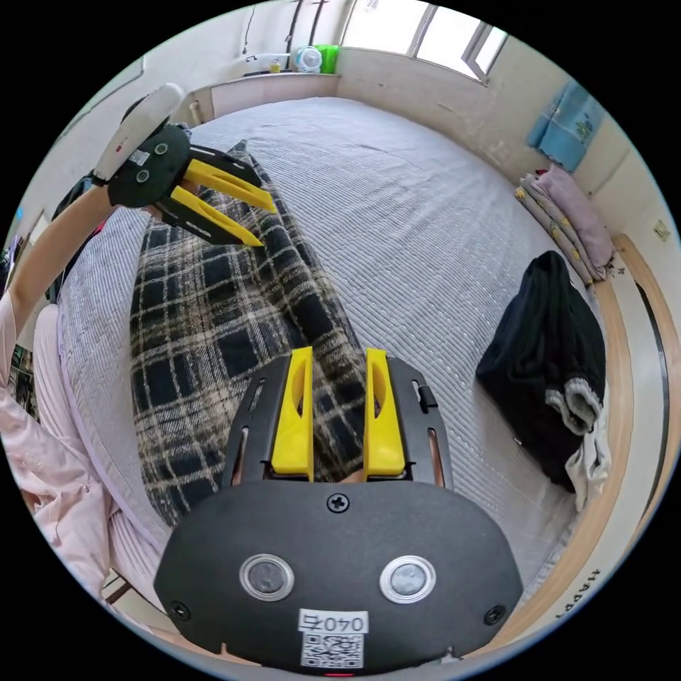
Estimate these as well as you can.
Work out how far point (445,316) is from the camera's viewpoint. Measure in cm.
approximately 24.9cm
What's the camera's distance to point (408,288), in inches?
approximately 9.9in
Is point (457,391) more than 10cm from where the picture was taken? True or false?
true
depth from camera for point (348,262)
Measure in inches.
approximately 9.7in
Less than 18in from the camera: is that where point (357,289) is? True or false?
true
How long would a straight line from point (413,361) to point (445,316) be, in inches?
approximately 3.5in
